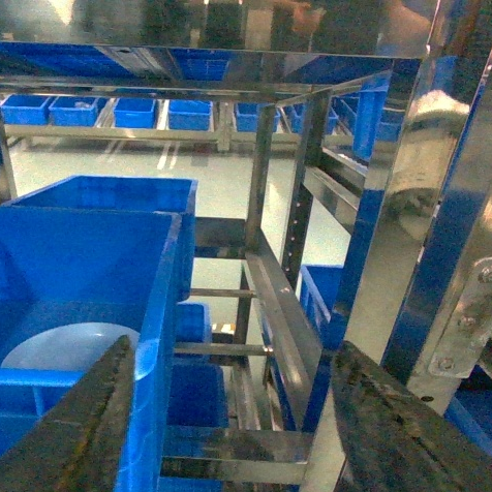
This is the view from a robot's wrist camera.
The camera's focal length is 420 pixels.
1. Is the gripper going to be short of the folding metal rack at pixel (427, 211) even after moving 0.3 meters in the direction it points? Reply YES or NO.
NO
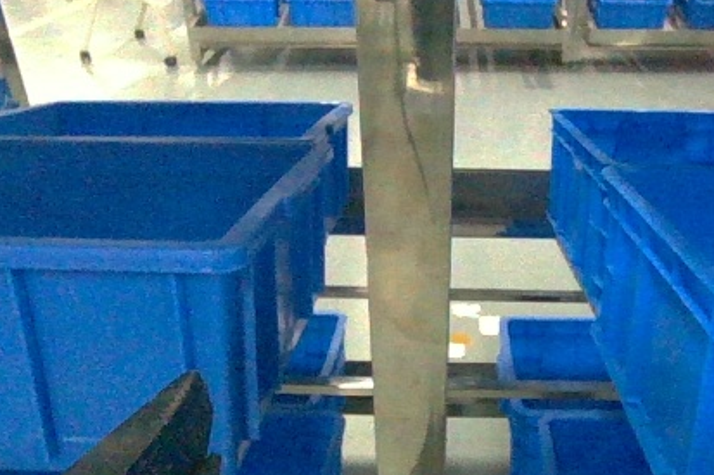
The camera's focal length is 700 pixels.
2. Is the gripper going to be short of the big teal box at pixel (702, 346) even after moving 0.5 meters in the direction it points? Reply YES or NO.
NO
